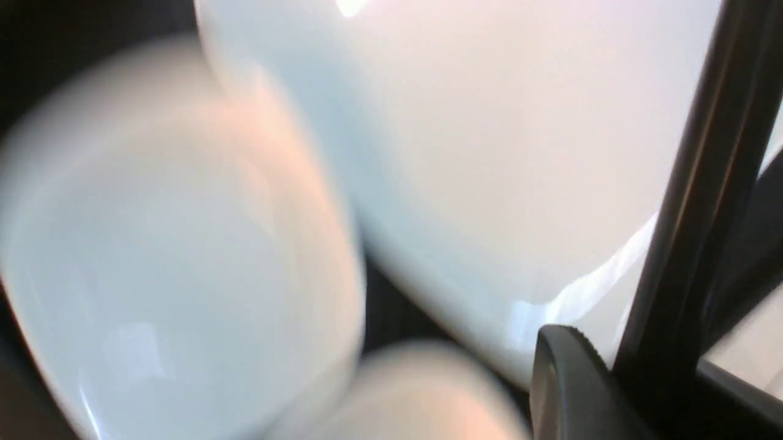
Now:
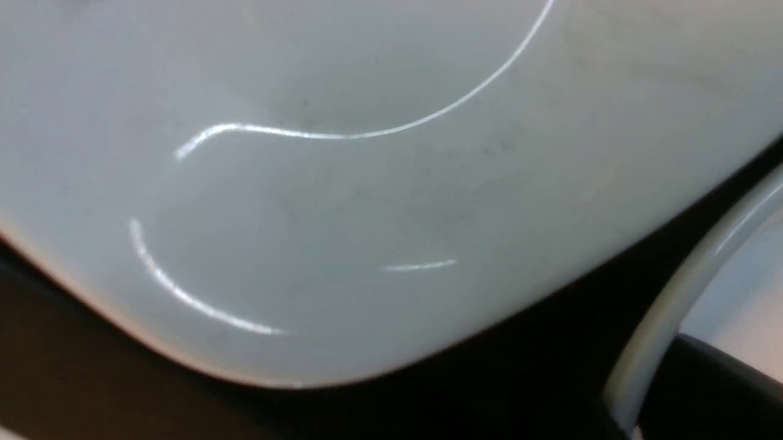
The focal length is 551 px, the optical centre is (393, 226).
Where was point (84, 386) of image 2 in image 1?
out of view
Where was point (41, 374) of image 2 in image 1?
out of view
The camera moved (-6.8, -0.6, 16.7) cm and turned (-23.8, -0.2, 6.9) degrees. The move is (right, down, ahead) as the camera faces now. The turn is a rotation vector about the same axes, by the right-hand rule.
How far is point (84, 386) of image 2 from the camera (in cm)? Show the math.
Same point in image 1: out of view, so can't triangulate
Depth ≈ 8.2 cm
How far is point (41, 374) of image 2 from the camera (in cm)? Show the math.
Same point in image 1: out of view, so can't triangulate
Depth ≈ 8.1 cm
